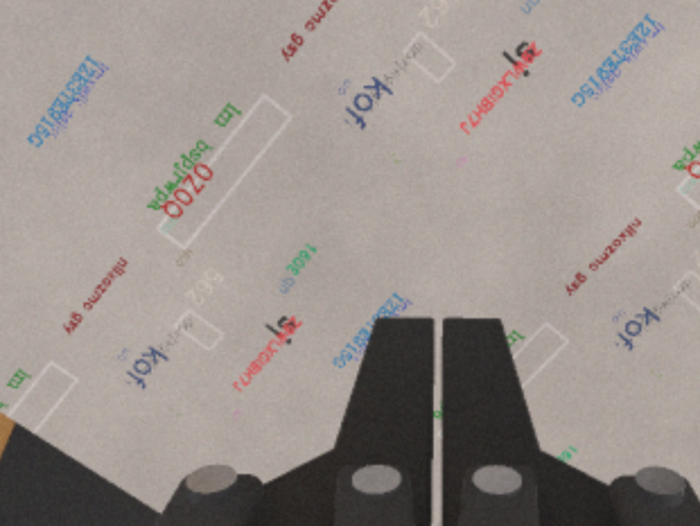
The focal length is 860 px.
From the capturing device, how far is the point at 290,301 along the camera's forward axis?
20.3 cm

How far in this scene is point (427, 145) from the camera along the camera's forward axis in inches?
7.39

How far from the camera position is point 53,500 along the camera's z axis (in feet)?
0.747

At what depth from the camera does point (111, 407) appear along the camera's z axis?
21.7 cm

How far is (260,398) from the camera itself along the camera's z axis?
0.699 ft

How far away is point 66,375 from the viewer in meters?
0.214

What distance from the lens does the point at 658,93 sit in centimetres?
17.9

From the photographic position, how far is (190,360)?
21.1 cm
